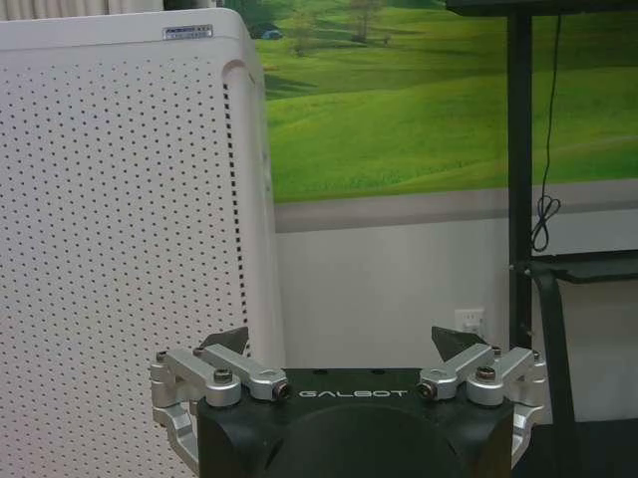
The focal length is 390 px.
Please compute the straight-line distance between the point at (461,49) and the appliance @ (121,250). 96.6cm.
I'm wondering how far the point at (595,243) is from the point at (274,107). 97.6cm.
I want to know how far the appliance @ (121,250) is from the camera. 59.5cm.
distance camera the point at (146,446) 63.7cm.
